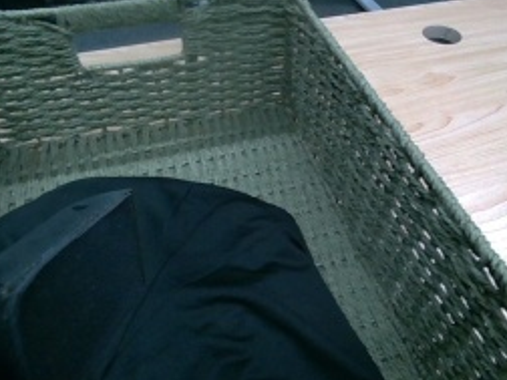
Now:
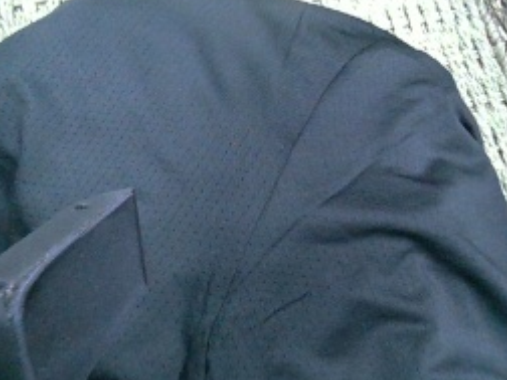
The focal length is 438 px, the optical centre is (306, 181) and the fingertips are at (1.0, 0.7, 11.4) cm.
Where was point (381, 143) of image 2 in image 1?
[231, 253]
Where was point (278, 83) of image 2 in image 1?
[167, 224]
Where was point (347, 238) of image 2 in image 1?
[200, 306]
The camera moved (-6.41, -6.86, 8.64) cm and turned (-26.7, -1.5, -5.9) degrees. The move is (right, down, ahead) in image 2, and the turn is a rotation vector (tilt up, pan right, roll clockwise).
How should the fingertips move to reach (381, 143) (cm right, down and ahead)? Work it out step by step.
In image 1: (231, 253)
Lens distortion: small
With the camera's turn undone = (231, 253) rotated by (26.7, 1.5, 5.9) degrees = (244, 37)
Disparity in x = 244 − 381 = -137 px
Pixels from centre = 244 − 306 = -62 px
Depth = (focal length × move right − pixels from centre × move ahead) / disparity = (438 × (-6.41) − (-62) × 8.64) / (-137) = (-2807.58 − (-535.68)) / (-137) = -2271.9 / (-137) = 16.6 cm
Right of the camera = (x − centre x) × depth / focal length = (381 − 306) × 16.6 / 438 = 2.8 cm
Down from the camera = (y − centre y) × depth / focal length = (143 − 181) × 16.6 / 438 = -1.4 cm
Offset = (right, down, depth) − fingertips = (2.8, -1.4, 16.6) − (1.0, 0.7, 11.4) = (1.8, -2.1, 5.2) cm
Between the fingers? no
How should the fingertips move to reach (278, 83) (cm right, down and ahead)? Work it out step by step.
In image 1: (167, 224)
Lens distortion: small
With the camera's turn undone = (167, 224) rotated by (26.7, 1.5, 5.9) degrees = (177, -3)
Disparity in x = 177 − 278 = -101 px
Pixels from centre = 177 − 306 = -129 px
Depth = (focal length × move right − pixels from centre × move ahead) / disparity = (438 × (-6.41) − (-129) × 8.64) / (-101) = (-2807.58 − (-1114.56)) / (-101) = -1693.02 / (-101) = 16.8 cm
Right of the camera = (x − centre x) × depth / focal length = (278 − 306) × 16.8 / 438 = -1.1 cm
Down from the camera = (y − centre y) × depth / focal length = (83 − 181) × 16.8 / 438 = -3.8 cm
Offset = (right, down, depth) − fingertips = (-1.1, -3.8, 16.8) − (1.0, 0.7, 11.4) = (-2.1, -4.5, 5.4) cm
Between the fingers? no
